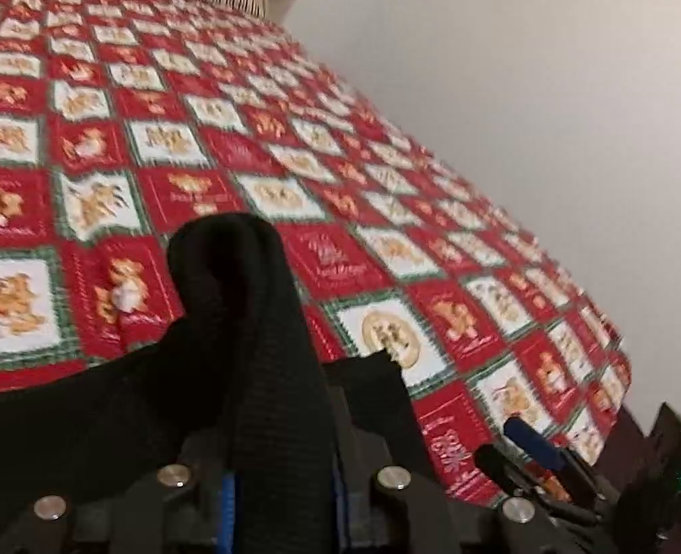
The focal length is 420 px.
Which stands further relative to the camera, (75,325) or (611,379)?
(611,379)

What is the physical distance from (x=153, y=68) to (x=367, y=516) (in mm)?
634

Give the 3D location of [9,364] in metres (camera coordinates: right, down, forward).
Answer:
(-0.180, 0.048, 0.169)

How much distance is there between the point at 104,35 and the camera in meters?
0.531

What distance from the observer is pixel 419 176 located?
2.400 feet

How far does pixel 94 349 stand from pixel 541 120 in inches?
58.88

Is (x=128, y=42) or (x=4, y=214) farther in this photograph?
(x=128, y=42)

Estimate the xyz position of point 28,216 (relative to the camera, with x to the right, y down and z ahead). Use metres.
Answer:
(-0.227, -0.048, 0.237)

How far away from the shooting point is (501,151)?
1.400 m

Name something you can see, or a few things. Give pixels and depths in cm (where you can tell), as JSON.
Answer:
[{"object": "blanket", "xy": [28, 115], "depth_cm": 30.1}, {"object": "black pants", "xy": [244, 346]}]

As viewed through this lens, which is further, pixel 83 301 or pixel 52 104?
pixel 52 104

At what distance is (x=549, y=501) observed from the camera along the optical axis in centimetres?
18.4

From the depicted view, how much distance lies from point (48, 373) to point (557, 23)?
1.722m

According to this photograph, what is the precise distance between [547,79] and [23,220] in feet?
5.111

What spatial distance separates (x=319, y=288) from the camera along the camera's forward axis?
1.038 feet

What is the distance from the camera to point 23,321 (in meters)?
0.190

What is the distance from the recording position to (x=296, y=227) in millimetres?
372

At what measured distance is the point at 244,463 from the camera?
83mm
